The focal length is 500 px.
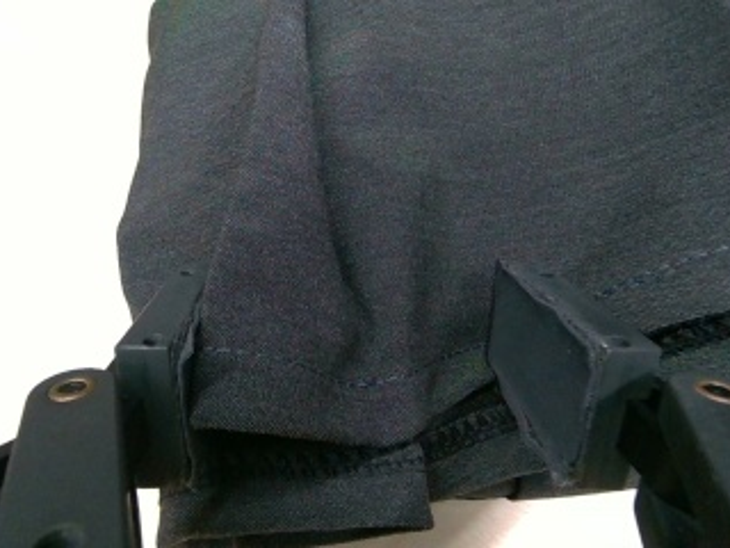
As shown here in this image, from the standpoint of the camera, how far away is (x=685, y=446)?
6.4cm

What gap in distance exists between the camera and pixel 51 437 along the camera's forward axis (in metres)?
0.057

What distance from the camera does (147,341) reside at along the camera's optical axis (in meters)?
0.073

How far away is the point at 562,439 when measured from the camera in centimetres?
8.4

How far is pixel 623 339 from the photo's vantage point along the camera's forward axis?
7.7 centimetres

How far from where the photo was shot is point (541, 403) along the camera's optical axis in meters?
0.089

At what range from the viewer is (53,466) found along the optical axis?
0.173 feet

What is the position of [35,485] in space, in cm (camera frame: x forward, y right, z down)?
(5.0, -3.6, 2.3)

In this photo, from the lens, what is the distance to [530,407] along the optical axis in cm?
9.3

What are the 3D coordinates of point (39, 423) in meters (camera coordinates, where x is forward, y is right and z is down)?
(0.059, -0.041, 0.019)

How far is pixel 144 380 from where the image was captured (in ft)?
0.236

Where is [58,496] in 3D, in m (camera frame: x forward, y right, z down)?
(0.049, -0.032, 0.024)
